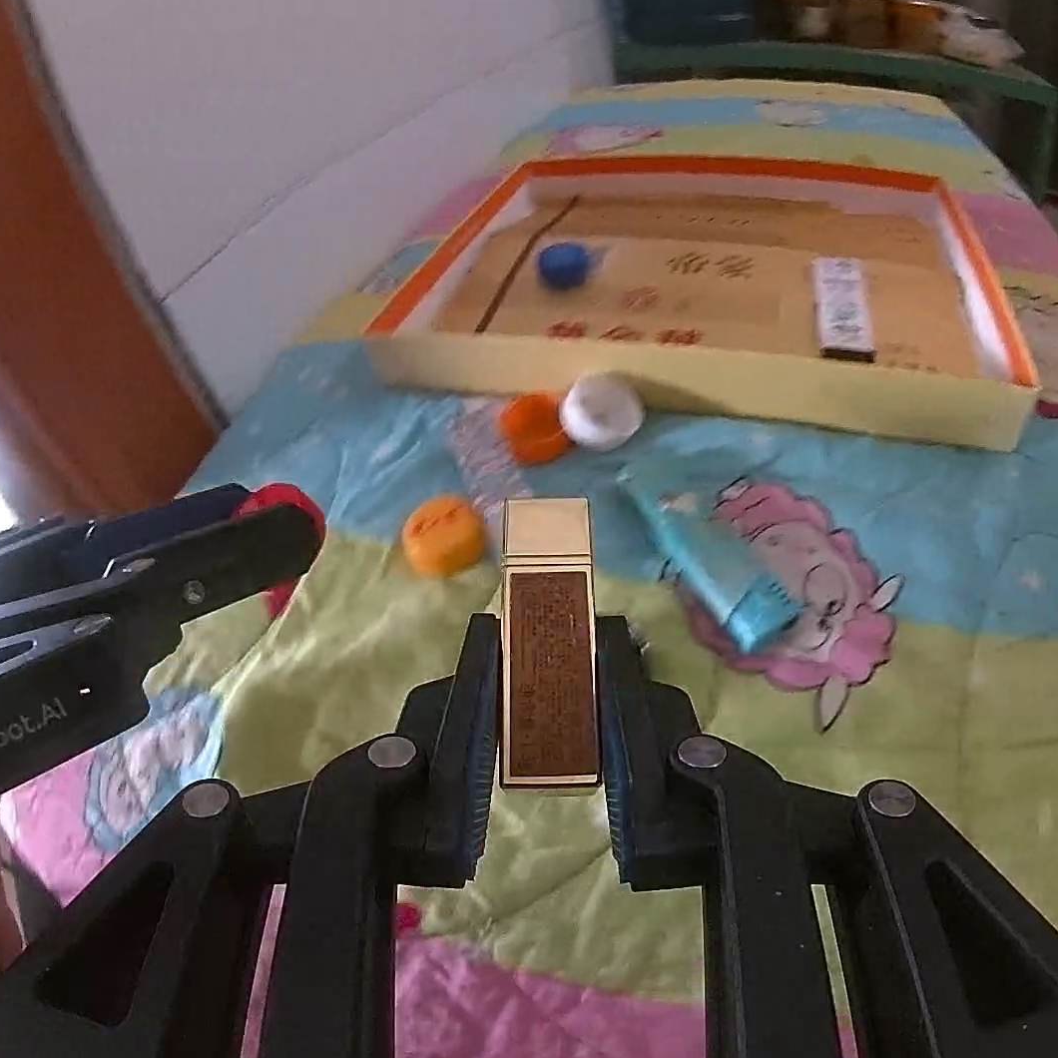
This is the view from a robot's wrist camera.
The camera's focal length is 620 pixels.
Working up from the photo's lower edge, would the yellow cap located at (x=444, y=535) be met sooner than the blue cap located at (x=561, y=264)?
yes
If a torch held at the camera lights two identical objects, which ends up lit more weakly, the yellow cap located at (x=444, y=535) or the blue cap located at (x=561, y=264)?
the blue cap
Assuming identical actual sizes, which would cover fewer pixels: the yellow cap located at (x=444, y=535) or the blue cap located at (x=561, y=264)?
the blue cap
